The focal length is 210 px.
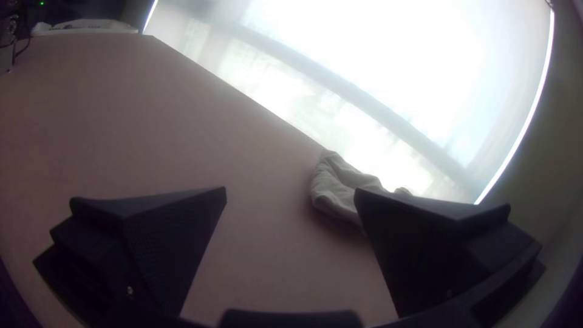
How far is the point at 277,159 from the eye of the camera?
39.3 cm

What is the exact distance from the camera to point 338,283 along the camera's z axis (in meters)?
0.20

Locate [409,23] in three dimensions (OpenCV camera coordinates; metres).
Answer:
(0.370, -0.365, 0.510)

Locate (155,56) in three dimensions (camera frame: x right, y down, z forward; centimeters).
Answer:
(-43.6, -26.6, 52.5)

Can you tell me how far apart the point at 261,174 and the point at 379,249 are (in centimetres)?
26.6

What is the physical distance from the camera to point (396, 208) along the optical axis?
0.226 ft

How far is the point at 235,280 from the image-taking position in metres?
0.16

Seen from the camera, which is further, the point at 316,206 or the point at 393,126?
the point at 393,126

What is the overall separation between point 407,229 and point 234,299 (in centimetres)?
16.4

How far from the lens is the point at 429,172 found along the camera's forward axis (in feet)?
1.94

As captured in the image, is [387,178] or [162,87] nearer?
[162,87]

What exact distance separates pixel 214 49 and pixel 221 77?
0.13 m

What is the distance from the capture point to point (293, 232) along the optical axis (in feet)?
0.83

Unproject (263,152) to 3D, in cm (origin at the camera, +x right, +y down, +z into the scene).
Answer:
(-5.3, 2.5, 38.8)

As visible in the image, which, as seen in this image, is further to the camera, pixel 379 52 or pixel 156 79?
pixel 379 52

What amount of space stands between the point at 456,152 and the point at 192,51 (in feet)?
3.73

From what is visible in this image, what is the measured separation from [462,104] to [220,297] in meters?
0.76

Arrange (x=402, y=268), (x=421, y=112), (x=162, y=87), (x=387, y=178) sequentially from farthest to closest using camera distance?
(x=387, y=178), (x=421, y=112), (x=162, y=87), (x=402, y=268)

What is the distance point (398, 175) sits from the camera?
2.069ft

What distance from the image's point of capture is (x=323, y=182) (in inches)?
13.61

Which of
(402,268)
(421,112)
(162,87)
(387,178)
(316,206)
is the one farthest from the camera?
(387,178)

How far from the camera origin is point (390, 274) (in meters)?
0.07

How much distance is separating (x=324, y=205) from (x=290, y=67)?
1.689 ft
